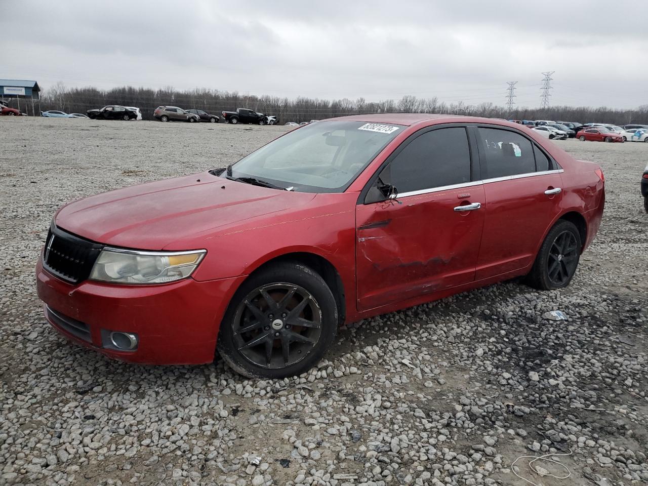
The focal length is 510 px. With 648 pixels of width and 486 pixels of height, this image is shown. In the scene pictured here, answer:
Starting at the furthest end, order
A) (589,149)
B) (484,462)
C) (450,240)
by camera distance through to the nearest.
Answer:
(589,149) > (450,240) > (484,462)

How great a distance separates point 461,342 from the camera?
153 inches

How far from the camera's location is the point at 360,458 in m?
2.56

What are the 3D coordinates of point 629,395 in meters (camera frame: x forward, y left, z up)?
(3.23, -1.95, -0.97)

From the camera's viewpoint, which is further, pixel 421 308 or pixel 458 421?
pixel 421 308

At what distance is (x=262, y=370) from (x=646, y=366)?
2.69 metres

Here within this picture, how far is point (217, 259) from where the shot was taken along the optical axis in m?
2.83

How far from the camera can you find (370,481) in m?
2.40

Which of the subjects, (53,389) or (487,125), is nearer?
(53,389)

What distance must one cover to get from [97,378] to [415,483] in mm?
2022

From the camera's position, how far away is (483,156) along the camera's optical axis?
4180 mm

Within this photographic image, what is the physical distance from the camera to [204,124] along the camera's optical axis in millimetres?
38438

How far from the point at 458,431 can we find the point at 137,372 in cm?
201

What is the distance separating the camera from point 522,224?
439 centimetres

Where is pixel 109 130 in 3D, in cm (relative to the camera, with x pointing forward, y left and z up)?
(2589, 1100, 574)

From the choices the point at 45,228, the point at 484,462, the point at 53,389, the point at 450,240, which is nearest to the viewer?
the point at 484,462

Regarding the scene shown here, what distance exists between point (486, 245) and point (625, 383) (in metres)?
1.38

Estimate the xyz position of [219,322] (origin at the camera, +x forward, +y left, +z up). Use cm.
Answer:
(291, 60, -46)

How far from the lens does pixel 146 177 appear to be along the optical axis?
1115 centimetres

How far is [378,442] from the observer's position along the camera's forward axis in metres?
2.69

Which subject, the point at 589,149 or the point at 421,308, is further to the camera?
the point at 589,149

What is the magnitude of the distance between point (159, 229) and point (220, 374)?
40.6 inches

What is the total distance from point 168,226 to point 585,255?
17.7ft
